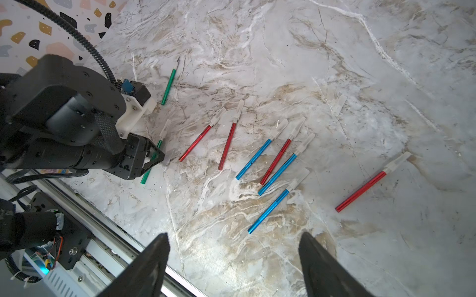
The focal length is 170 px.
1. Which way to the translucent white protective cap seen at [276, 131] from the tool tip, left or right?
right
2. Determine if the end effector, advanced 0.32m along its pointing direction, would still be short of the translucent white protective cap seen at [276, 131]. Reply YES or NO.
NO
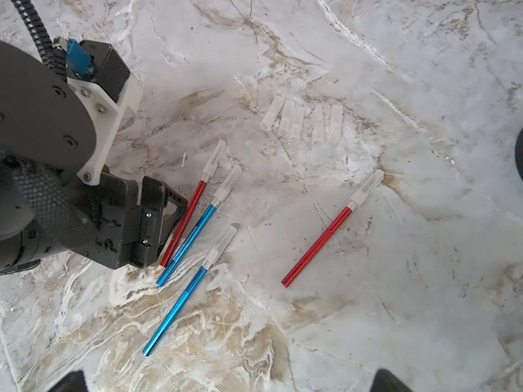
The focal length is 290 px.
3. Which way to the translucent whitish cap seen at [210, 167] from the tool tip, left or right?
left
4. Determine if the end effector, advanced 0.1m along its pointing direction, would still be short of the translucent whitish cap seen at [210, 167]. Reply YES or NO.
YES
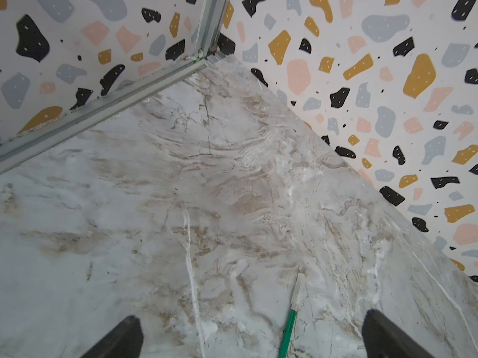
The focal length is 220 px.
5. Which way to the green carving knife from the tool tip, left or right?
right
6. Determine if the end effector, advanced 0.1m along its pointing direction, would still be short of the green carving knife. Reply YES or NO.
YES
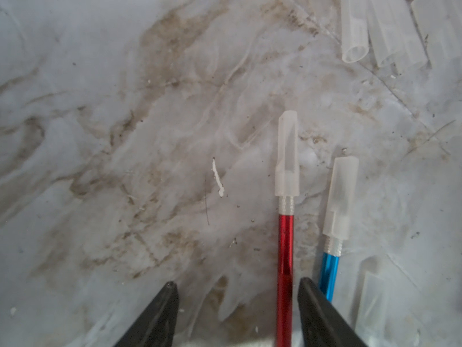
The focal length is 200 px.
7. Which way to the translucent white plastic cap seen at [287, 170] from the tool tip, left or right?
right
8. Determine if the end effector, advanced 0.02m along its pointing direction, would still be short of the translucent white plastic cap seen at [287, 170]. Reply YES or NO.
YES
